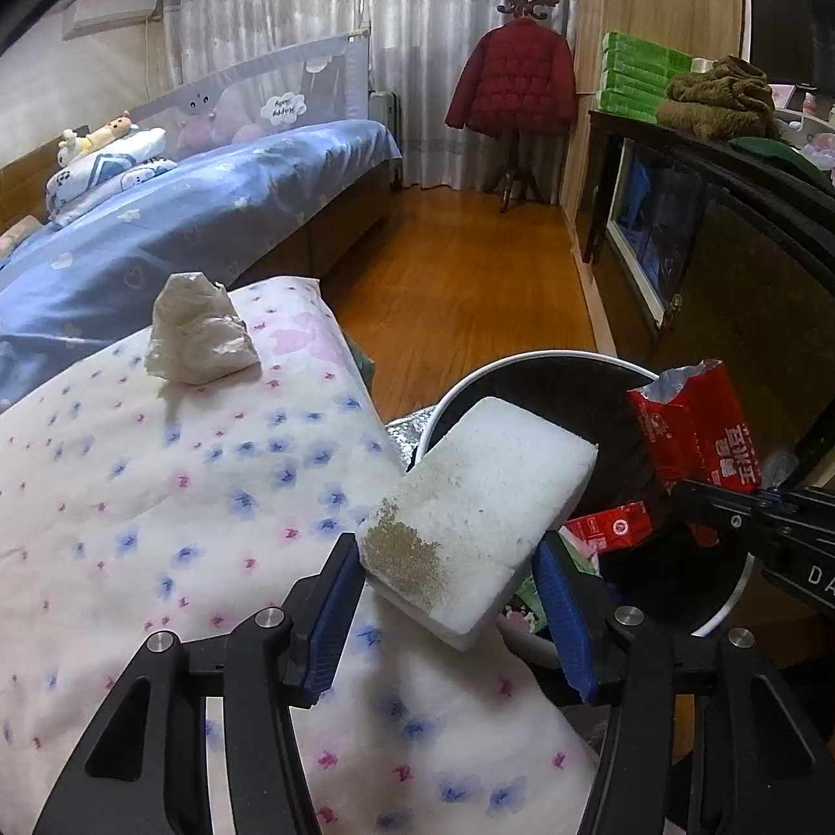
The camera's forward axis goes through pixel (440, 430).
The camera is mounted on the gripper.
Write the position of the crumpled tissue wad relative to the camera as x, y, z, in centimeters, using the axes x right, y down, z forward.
(-14.2, -5.9, 19.1)
